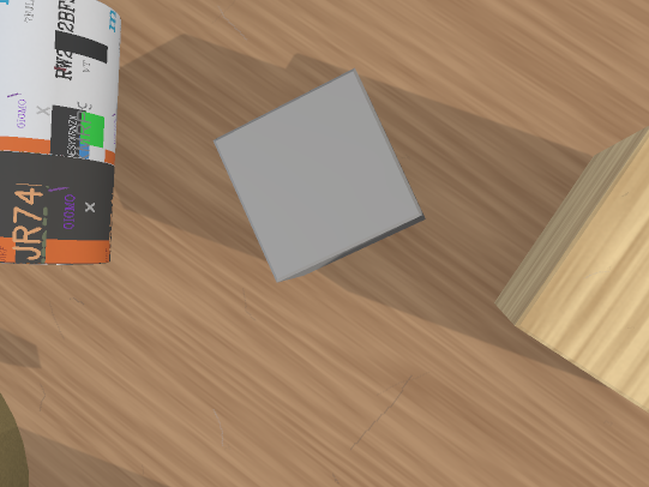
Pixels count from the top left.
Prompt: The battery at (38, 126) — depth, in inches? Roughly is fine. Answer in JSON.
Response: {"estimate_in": 5}

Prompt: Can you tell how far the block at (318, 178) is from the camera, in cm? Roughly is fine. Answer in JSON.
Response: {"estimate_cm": 13}

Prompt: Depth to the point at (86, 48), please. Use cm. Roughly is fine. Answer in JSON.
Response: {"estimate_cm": 14}

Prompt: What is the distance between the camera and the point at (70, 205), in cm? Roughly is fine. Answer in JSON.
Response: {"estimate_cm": 14}

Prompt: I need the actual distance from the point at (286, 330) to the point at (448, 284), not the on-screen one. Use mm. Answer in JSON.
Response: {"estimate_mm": 43}

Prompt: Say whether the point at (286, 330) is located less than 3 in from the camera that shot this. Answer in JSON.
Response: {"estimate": false}

